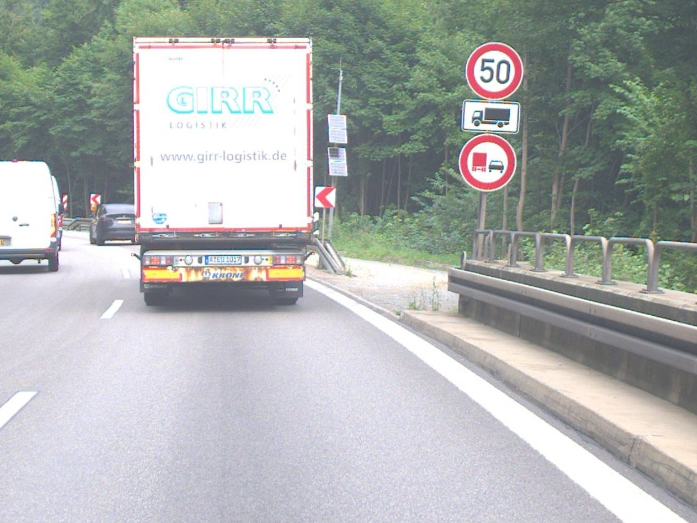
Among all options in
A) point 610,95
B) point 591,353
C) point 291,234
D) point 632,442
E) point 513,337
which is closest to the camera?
point 632,442

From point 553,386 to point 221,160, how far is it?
13.9 meters

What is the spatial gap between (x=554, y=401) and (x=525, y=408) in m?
0.24

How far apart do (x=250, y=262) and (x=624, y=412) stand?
16266 mm

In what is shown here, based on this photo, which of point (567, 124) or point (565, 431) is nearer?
point (565, 431)

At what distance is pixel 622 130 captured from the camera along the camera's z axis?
64.8m

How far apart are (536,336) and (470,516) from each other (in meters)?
12.0

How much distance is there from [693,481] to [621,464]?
1.42m

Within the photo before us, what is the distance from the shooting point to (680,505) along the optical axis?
36.2 ft

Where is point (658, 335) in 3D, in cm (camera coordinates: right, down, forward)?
(227, 54, 1569)

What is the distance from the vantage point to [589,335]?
19.0 m

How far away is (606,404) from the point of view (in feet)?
48.7

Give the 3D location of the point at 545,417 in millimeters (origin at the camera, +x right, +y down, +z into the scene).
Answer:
(1419, 1115, 15430)

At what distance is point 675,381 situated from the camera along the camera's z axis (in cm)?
1551

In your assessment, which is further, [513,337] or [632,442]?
[513,337]

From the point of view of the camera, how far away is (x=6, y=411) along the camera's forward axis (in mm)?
15901

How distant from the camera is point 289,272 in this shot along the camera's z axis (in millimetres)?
30071

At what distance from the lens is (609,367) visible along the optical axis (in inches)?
714

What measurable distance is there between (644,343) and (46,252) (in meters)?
34.6

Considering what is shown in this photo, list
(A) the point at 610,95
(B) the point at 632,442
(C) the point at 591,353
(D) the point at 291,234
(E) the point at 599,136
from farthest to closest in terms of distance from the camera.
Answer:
(E) the point at 599,136
(A) the point at 610,95
(D) the point at 291,234
(C) the point at 591,353
(B) the point at 632,442

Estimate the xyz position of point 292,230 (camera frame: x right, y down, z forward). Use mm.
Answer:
(-780, -430, 29799)

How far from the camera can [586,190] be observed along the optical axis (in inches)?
2688
